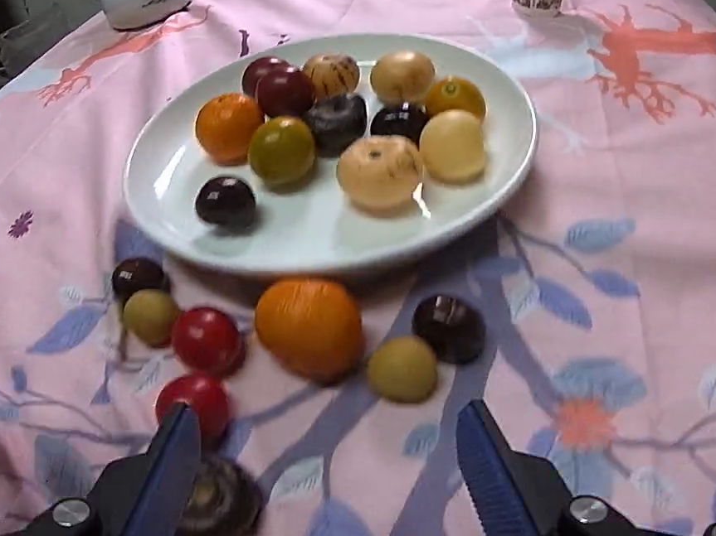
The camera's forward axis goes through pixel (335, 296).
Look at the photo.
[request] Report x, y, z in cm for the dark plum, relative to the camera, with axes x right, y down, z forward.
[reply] (-5.8, -4.4, 27.2)
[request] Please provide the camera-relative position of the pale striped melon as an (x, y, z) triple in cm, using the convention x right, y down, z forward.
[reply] (2.5, -5.6, 25.4)
